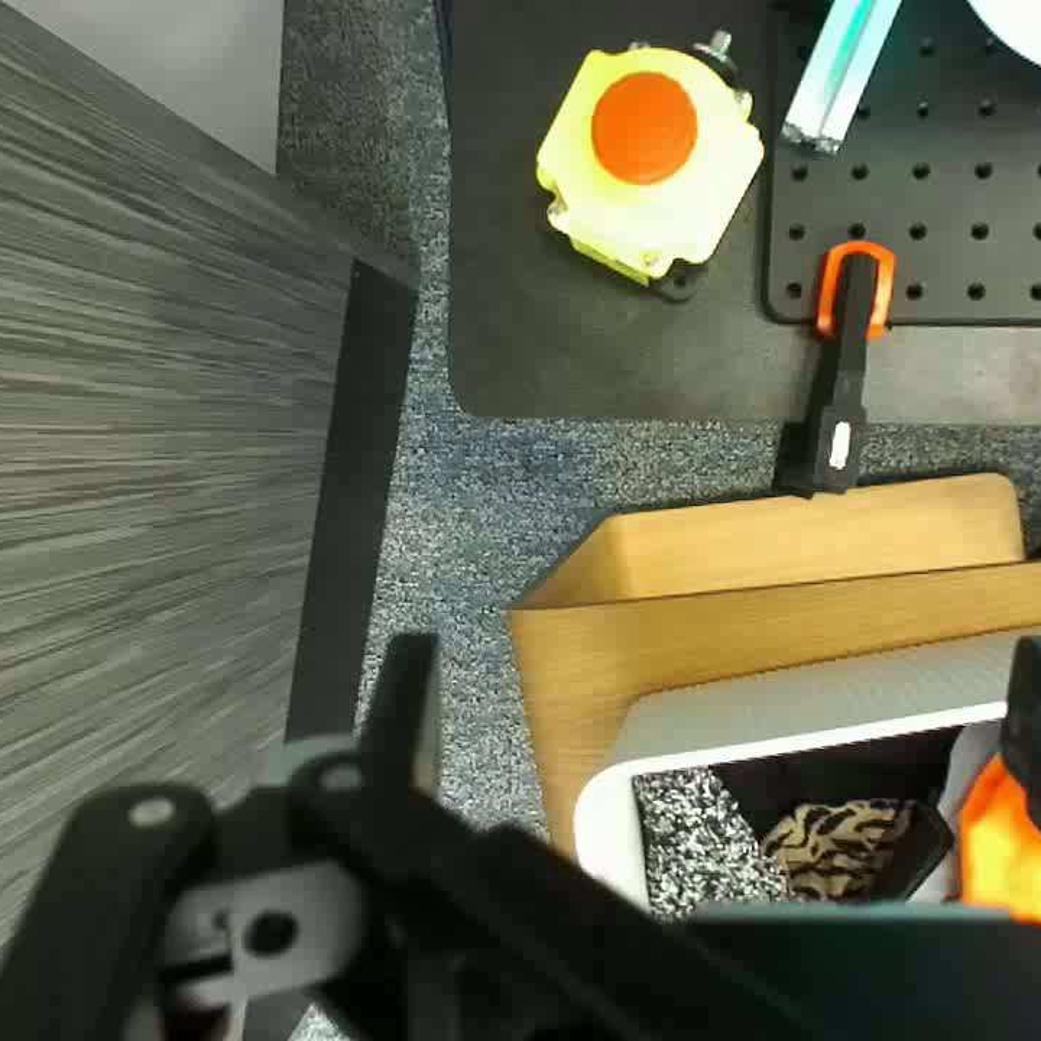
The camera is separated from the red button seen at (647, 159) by 45.5 centimeters.
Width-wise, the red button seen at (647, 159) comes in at 4.5 centimeters.
